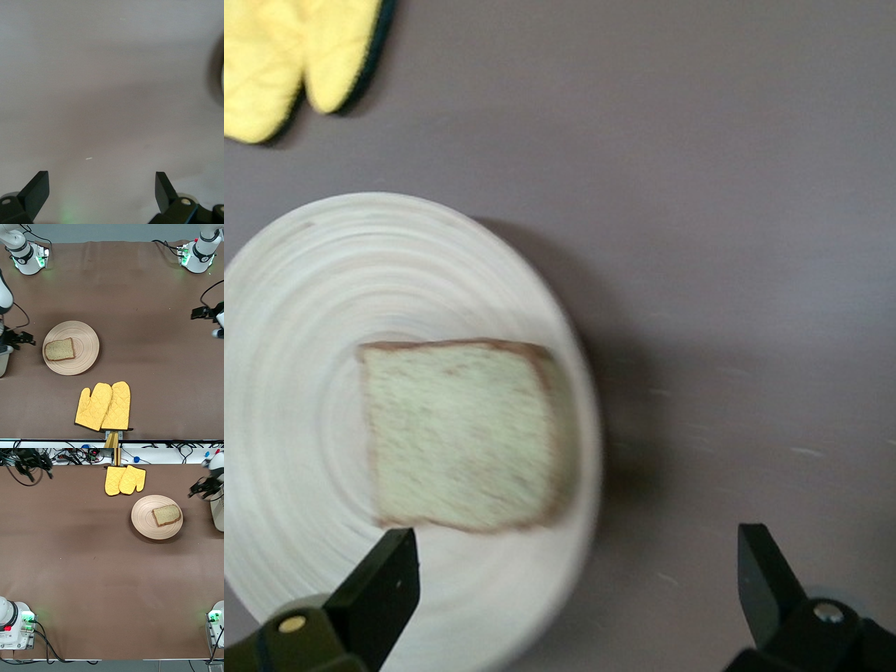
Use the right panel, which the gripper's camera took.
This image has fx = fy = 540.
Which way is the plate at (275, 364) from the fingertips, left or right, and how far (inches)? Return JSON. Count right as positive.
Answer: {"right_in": -8.8}
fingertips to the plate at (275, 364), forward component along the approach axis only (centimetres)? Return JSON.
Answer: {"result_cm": 21.7}
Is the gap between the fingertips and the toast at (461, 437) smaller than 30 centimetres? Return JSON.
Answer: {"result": true}
